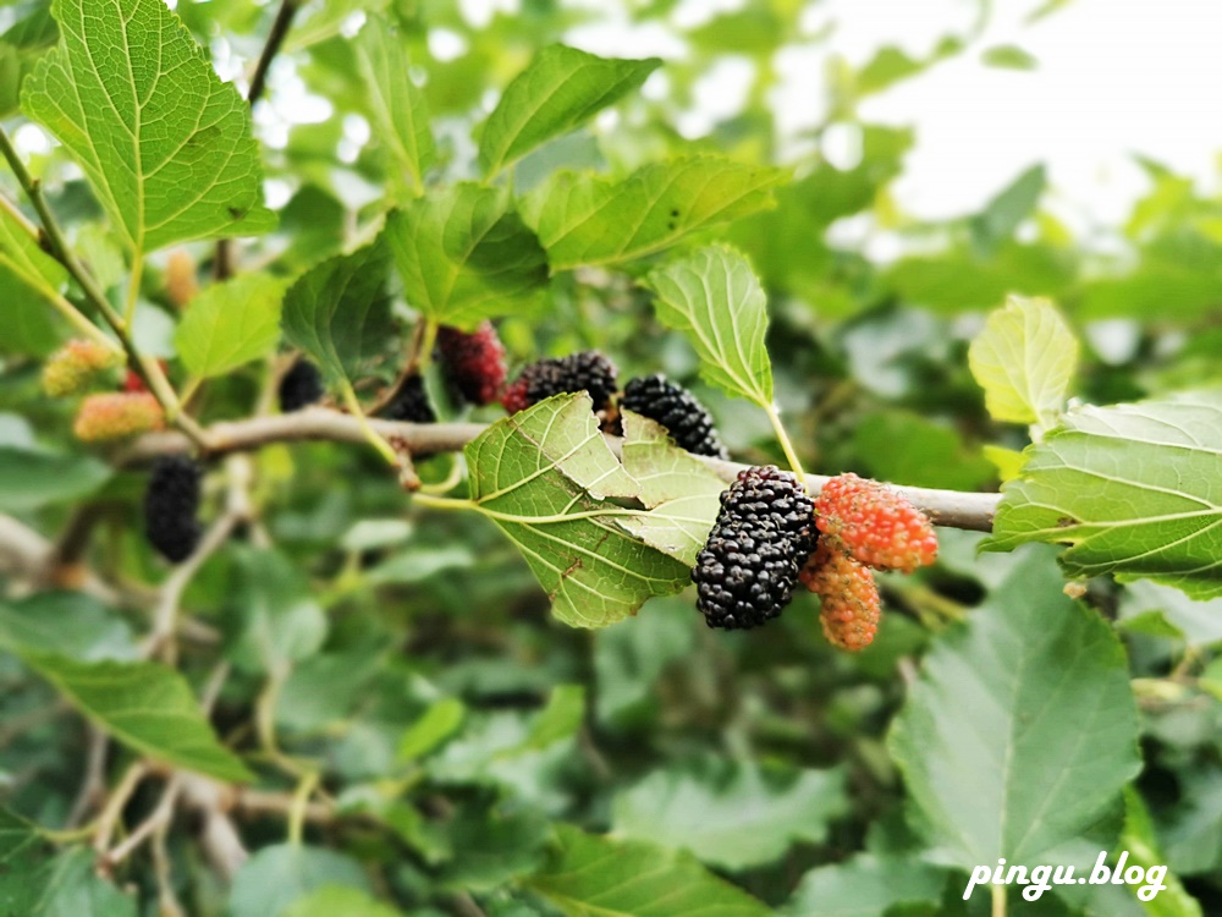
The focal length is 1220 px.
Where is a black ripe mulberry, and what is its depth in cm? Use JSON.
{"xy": [754, 549], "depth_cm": 17.7}
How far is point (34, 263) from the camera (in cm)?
21.0
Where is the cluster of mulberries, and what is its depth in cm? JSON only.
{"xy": [859, 549], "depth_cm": 17.8}
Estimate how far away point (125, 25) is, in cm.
18.0
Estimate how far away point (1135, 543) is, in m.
0.182
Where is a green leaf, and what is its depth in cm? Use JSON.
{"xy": [1018, 725], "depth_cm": 22.5}
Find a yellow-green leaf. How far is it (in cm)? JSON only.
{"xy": [1024, 362], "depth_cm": 20.8}
